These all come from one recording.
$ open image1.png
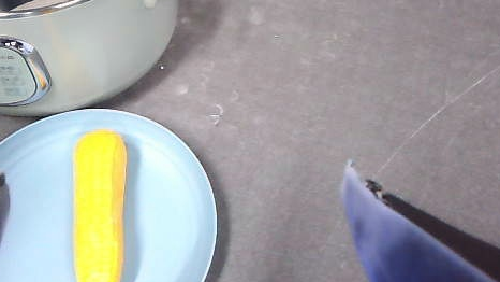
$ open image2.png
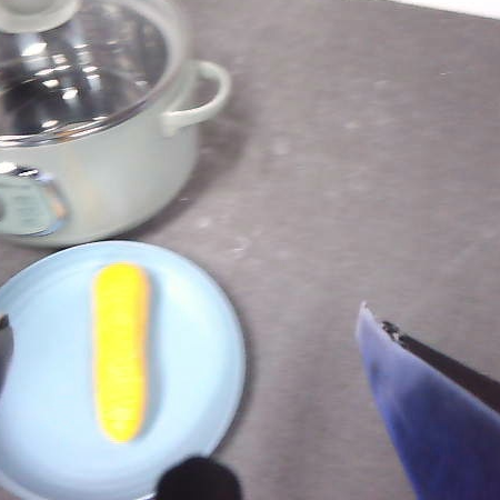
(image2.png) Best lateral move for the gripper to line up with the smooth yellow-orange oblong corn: left.
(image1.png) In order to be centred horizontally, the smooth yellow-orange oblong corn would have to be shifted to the right.
